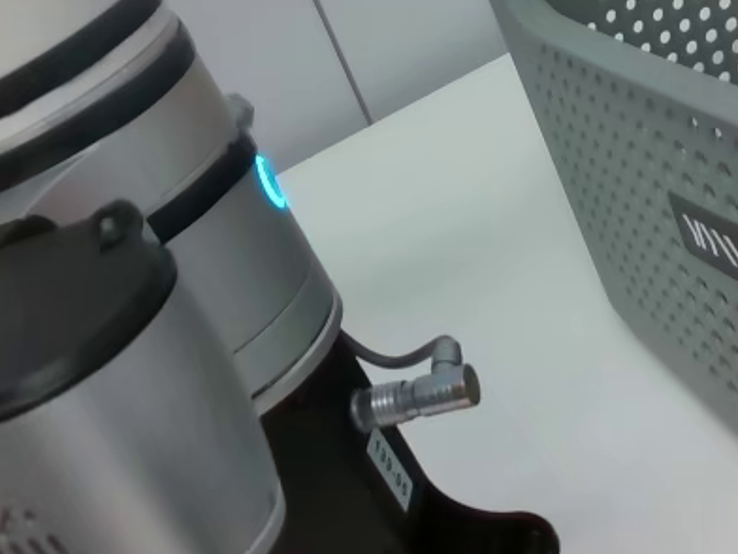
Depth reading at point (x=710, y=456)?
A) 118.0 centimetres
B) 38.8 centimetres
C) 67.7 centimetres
B

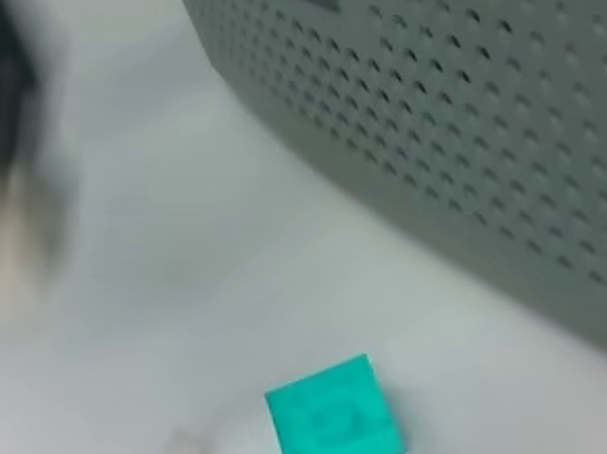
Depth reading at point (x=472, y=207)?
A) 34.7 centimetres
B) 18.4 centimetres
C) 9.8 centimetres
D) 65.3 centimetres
A

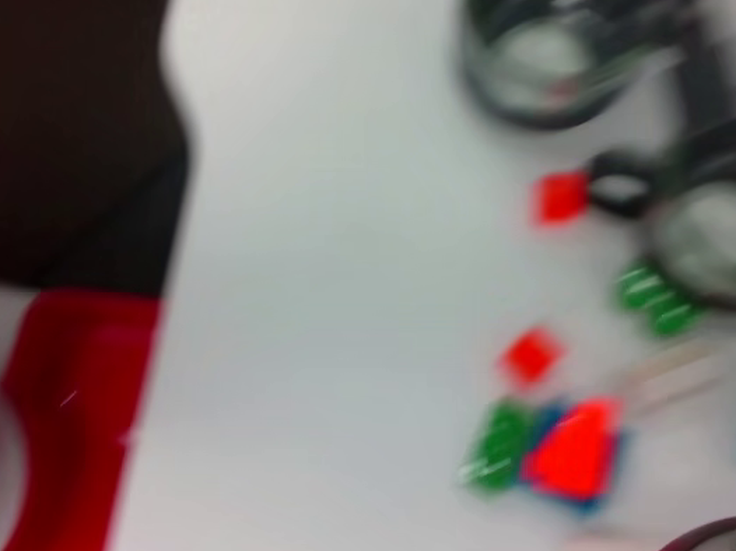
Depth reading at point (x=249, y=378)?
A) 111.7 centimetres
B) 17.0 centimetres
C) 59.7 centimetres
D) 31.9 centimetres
D

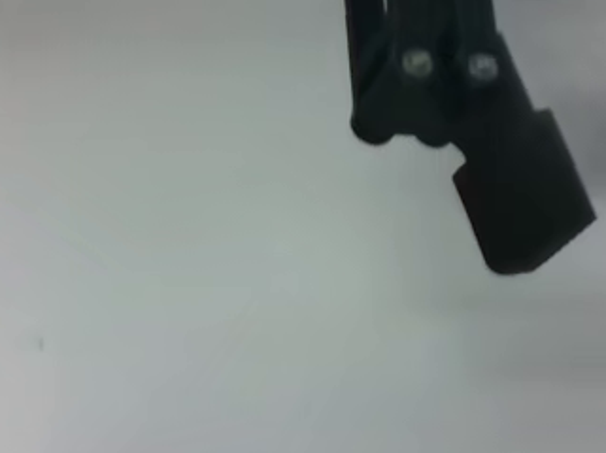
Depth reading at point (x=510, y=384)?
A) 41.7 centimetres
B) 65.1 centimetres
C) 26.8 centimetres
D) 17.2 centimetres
C

